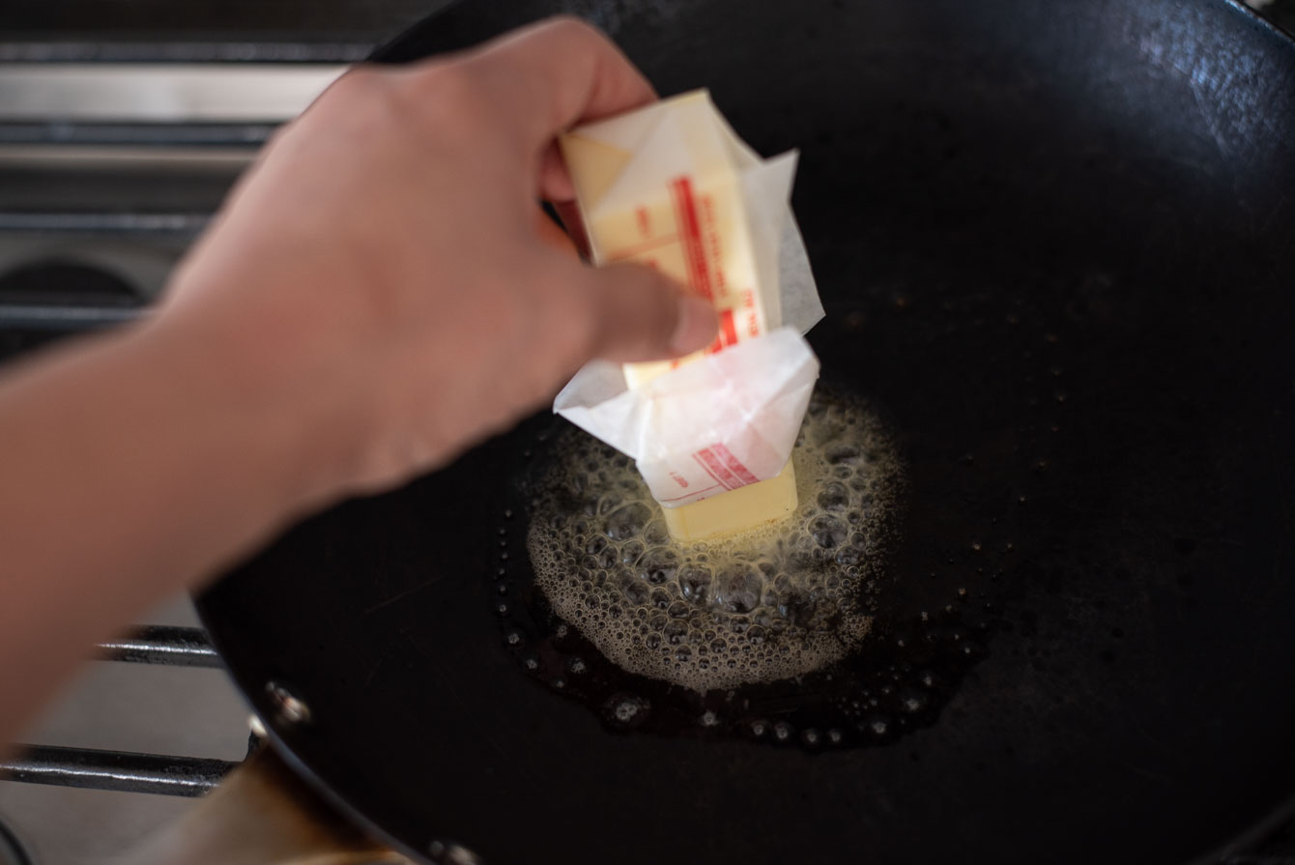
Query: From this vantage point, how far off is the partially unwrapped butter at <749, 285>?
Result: 33.9 cm
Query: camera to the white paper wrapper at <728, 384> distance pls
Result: 34.5 cm
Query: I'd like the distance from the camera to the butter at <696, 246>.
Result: 33.0 cm
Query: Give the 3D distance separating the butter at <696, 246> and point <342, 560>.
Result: 13.0 cm
